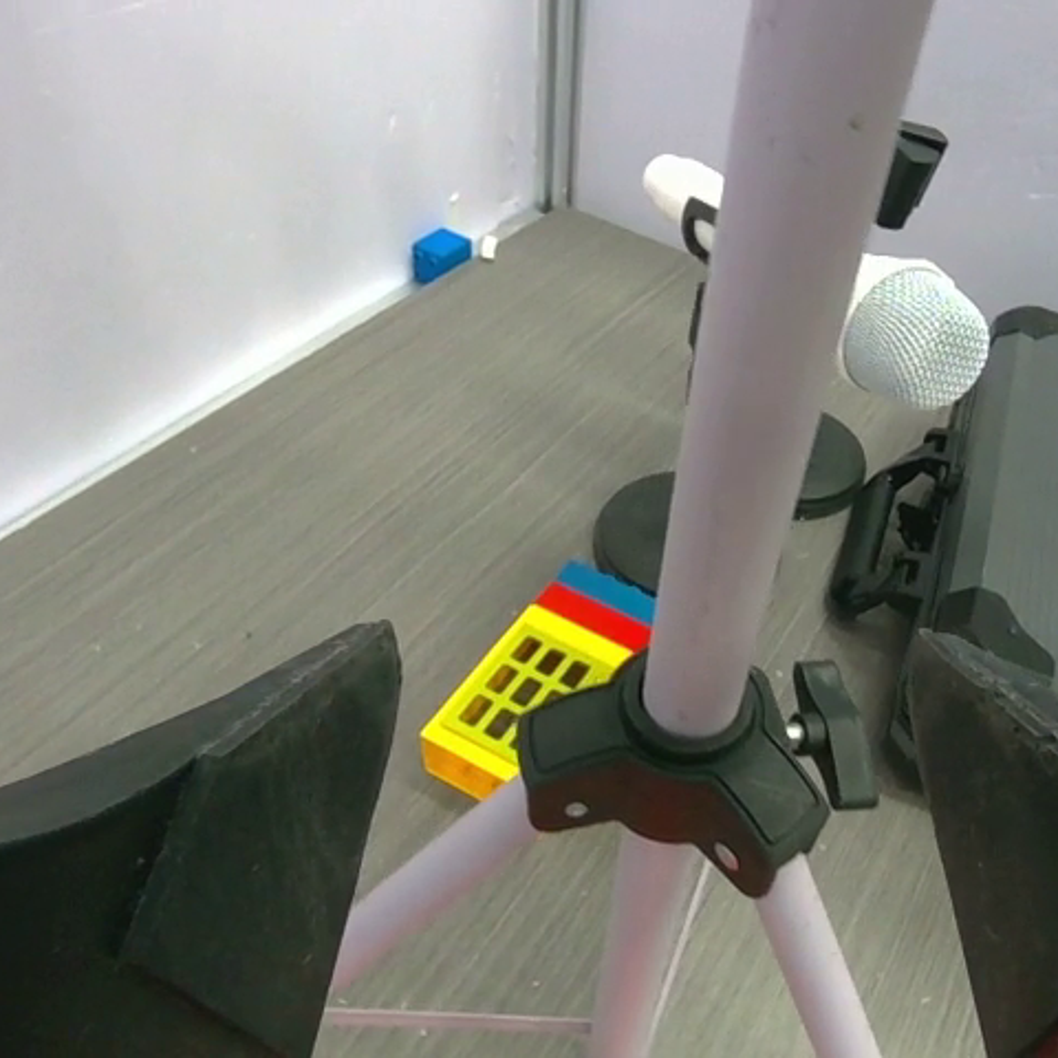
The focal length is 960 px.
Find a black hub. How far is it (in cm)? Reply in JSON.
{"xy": [677, 761], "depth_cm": 18.1}
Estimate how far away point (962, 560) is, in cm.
45.7
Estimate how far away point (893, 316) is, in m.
0.316
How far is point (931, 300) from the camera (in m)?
0.318
